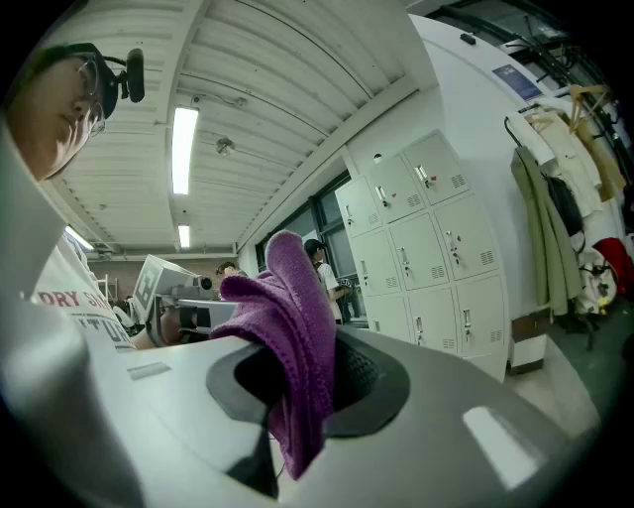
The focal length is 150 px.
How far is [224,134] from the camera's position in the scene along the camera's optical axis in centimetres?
131.2

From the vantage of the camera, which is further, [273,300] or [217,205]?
[217,205]

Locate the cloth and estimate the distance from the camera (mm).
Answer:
[292,338], 69 mm

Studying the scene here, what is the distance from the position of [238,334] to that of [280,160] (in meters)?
2.436

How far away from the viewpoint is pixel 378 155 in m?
1.004

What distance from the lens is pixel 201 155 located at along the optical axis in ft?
4.735

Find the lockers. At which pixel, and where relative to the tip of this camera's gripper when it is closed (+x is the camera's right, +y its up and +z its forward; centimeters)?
(436, 249), offset (71.4, 6.5, 63.9)

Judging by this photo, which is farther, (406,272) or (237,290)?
(406,272)

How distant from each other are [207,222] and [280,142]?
8.274 ft

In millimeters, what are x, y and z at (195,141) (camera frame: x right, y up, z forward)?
(-1422, 1297, 1229)

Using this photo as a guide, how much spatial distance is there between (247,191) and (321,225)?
1489 millimetres

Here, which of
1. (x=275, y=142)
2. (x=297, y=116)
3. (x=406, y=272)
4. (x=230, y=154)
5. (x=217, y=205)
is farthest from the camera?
(x=217, y=205)

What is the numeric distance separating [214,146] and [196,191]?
998 mm

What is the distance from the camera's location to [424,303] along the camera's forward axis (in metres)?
0.790

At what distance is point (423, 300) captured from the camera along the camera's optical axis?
0.795 m

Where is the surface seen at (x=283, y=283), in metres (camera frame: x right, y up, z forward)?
(-0.020, -0.019, 0.089)

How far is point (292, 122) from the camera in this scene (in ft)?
4.744

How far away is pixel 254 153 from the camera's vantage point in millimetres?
1737

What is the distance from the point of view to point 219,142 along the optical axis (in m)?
1.089
